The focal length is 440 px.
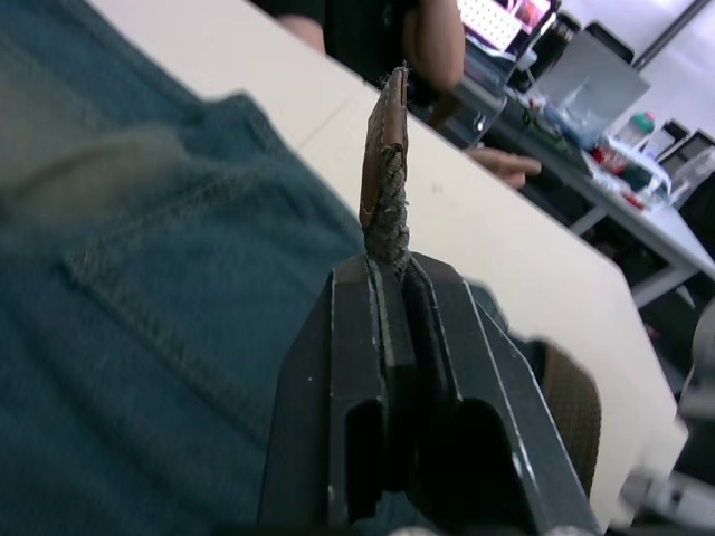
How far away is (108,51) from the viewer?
29.9 cm

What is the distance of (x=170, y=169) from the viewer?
0.24m

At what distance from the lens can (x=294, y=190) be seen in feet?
0.95

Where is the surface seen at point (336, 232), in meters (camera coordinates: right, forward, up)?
(-0.012, 0.290, 0.022)

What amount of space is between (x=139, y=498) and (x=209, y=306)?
3.42 inches

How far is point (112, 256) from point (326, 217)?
13.7 cm

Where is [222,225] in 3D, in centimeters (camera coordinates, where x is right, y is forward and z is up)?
(-7.3, 24.3, 2.3)

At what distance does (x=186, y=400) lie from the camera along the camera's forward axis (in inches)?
6.68

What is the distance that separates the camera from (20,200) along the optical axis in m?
0.19

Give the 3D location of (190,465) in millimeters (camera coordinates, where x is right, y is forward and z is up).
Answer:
(-58, 154, -70)

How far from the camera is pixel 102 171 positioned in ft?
0.71

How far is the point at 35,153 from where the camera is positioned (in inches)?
8.16

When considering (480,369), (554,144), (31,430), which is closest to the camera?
(480,369)

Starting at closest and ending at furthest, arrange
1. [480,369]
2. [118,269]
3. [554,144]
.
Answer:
[480,369], [118,269], [554,144]

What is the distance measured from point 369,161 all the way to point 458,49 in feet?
2.96

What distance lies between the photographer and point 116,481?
139 mm

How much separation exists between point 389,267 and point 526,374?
0.103 feet

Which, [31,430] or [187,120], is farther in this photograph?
[187,120]

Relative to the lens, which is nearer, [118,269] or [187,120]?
[118,269]

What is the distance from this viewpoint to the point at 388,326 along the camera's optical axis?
0.220ft

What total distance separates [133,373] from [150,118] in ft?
0.57

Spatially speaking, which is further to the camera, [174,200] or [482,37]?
[482,37]

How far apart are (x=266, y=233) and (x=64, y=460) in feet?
0.49
